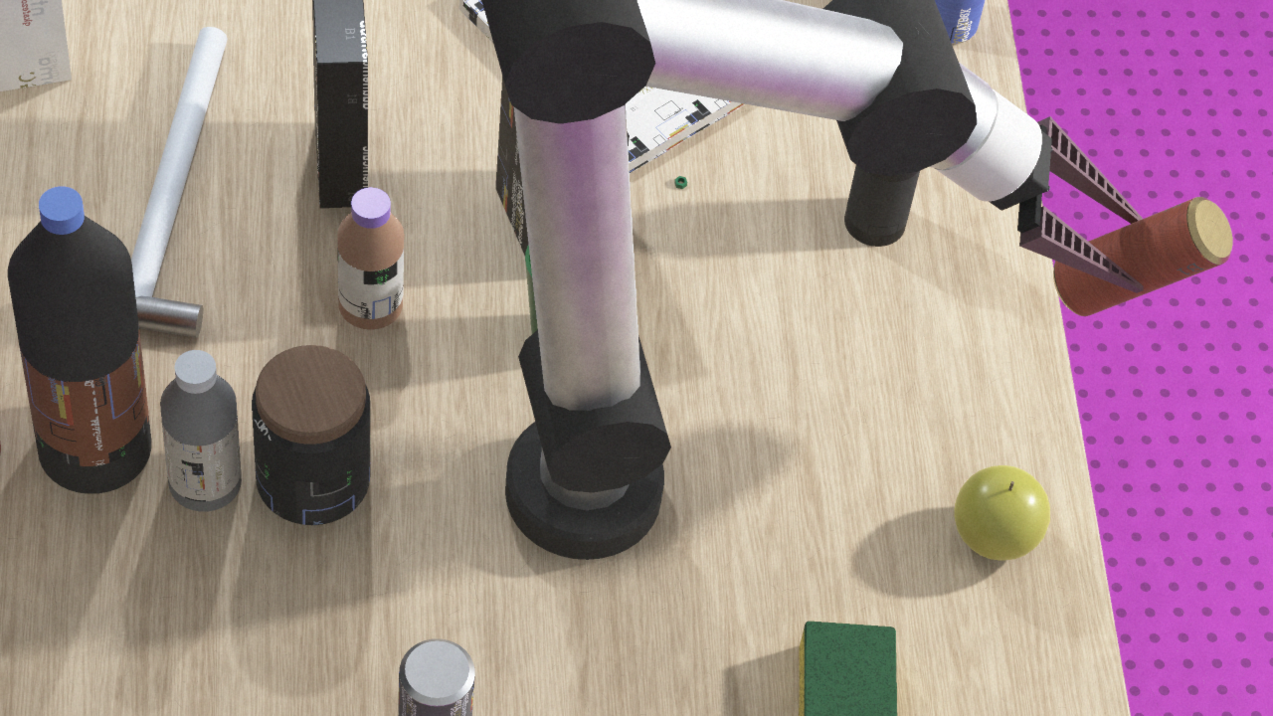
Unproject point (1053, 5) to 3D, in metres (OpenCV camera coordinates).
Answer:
(0.523, -0.442, 3.626)

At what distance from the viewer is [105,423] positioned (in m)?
2.162

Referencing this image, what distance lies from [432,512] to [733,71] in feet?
1.778

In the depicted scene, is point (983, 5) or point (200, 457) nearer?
point (200, 457)

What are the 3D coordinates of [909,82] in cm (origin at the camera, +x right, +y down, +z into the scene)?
(18.5, -18.7, 196.6)

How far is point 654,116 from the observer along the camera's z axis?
2.471m

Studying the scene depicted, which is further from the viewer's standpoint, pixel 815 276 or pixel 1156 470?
pixel 1156 470

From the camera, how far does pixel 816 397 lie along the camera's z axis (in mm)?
2339

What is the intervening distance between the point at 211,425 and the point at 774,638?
45.6 cm

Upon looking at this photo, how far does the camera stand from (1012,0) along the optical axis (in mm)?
3625

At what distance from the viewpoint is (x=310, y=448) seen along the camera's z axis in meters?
2.143

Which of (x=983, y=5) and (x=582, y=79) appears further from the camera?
(x=983, y=5)

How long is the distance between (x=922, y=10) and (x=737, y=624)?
1.654ft

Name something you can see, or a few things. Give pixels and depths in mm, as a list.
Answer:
- can [1151, 255]: 2142 mm

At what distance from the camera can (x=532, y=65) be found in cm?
173.8

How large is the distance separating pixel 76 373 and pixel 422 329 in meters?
0.341

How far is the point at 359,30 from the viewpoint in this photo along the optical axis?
227.8cm

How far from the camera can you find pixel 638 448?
7.001ft
